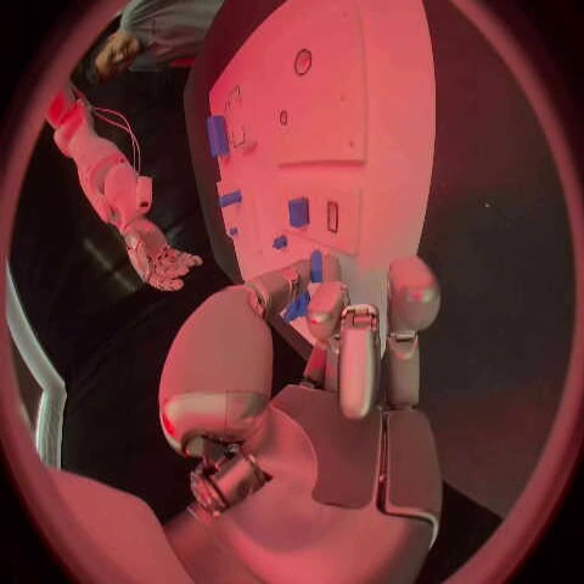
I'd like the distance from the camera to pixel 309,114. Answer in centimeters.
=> 11.8 centimetres, roughly.
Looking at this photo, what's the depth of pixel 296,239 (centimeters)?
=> I'd say 21.2 centimetres.
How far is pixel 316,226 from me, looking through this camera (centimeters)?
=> The depth is 16.9 centimetres.
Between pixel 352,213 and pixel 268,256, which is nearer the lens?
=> Pixel 352,213 is closer to the camera.
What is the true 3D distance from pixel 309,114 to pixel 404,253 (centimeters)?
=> Roughly 12.8 centimetres in a straight line.
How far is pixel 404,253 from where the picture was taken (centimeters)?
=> 11.6 centimetres from the camera.
